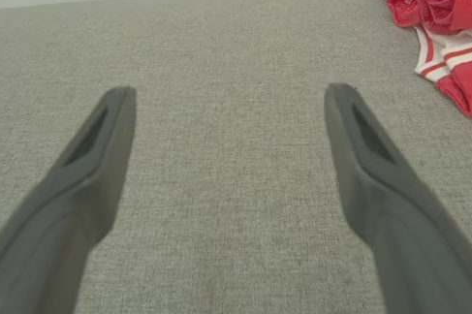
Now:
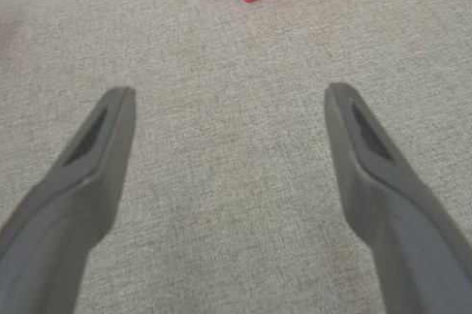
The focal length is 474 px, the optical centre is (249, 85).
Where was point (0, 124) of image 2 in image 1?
[204, 203]
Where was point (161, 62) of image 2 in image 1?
hidden
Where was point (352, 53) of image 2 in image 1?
out of view
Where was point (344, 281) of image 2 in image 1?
out of view
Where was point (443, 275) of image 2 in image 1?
on the gripper
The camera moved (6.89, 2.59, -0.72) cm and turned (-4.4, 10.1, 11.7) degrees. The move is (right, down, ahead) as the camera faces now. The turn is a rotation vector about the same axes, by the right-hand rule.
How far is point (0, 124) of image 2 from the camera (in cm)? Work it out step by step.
In image 1: (204, 203)
Lens distortion: small
With the camera's turn undone = (204, 203) rotated by (4.4, -10.1, -11.7) degrees = (141, 183)
Shift in x = 141 - 0 = 141 px
Pixels from centre = 141 - 249 = -108 px
Depth = (focal length · move right - pixels from centre · move ahead) / shift = (474 · 6.89 - (-108) · (-0.72)) / 141 = (3265.86 - 77.76) / 141 = 3188.1 / 141 = 22.6 cm
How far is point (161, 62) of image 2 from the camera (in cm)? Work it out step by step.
In image 1: hidden, so can't triangulate
Depth by eye ≈ 24.0 cm
